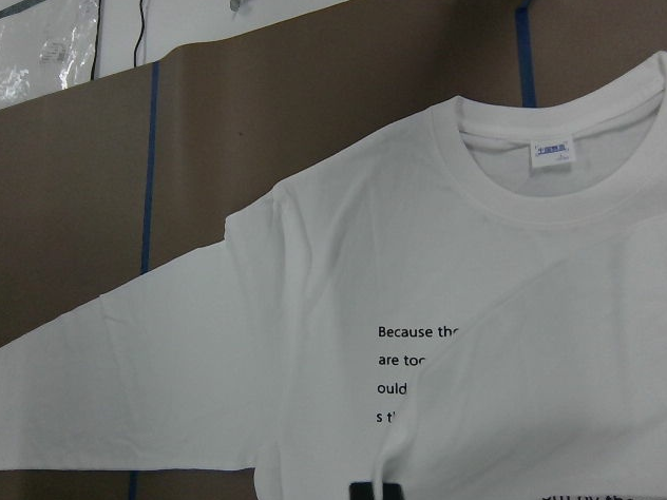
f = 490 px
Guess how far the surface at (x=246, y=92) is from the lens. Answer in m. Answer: 0.505 metres
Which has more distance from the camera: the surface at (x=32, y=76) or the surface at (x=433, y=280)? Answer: the surface at (x=32, y=76)
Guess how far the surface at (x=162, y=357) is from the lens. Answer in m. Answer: 0.493 metres
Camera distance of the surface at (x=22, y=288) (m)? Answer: 0.591 metres
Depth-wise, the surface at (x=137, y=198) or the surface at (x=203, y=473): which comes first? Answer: the surface at (x=203, y=473)
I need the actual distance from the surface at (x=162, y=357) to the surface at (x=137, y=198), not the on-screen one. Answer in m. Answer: 0.178 metres
